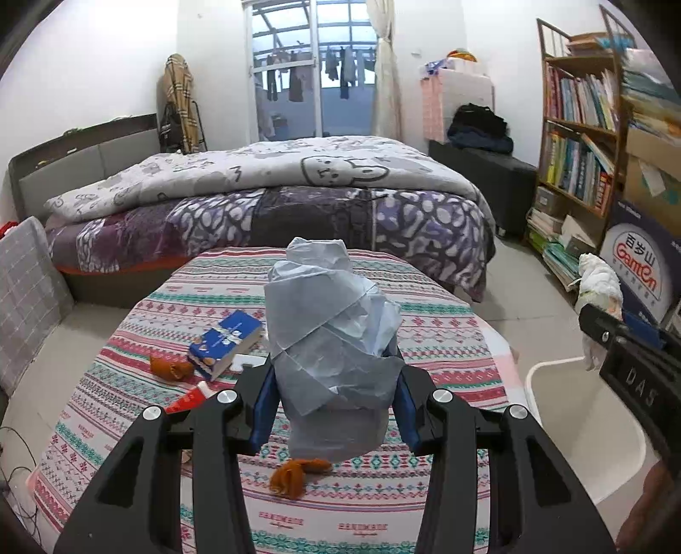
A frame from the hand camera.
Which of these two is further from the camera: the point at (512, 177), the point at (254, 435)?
point at (512, 177)

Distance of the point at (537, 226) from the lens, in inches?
36.8

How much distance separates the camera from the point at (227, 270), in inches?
18.6

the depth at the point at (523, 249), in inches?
42.1

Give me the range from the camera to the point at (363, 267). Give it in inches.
18.5

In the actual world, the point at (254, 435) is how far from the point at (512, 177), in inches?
52.0

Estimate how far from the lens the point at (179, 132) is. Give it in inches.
71.4

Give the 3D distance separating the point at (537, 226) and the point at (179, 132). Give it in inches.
109.3

